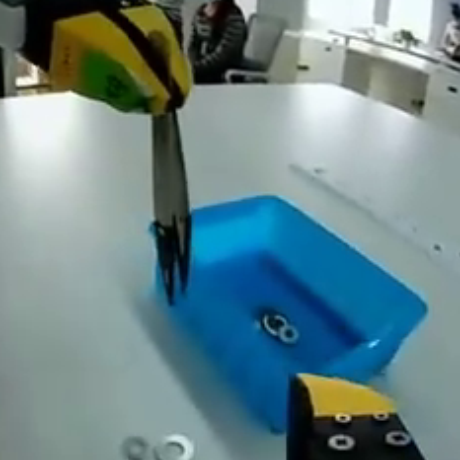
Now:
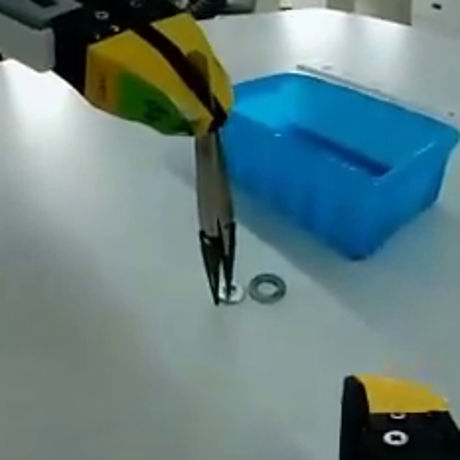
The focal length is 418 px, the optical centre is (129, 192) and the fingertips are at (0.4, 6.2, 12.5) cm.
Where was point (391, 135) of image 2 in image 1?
[358, 292]
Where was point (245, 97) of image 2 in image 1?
[214, 221]
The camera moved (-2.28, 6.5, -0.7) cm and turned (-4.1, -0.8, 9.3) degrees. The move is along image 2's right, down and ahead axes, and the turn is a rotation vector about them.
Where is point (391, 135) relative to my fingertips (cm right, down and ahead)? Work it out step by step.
Same point in image 1: (358, 292)
Lens distortion: too large to triangulate
Depth by eye ≈ 26.5 cm
Right of the camera ≈ 19.5 cm
Down from the camera ≈ -4.3 cm
Offset = (right, down, depth) − fingertips = (19.5, -4.3, 26.5) − (0.4, 6.2, 12.5) = (19.1, -10.5, 14.0) cm
If I closed now, would that point be between the fingertips? no
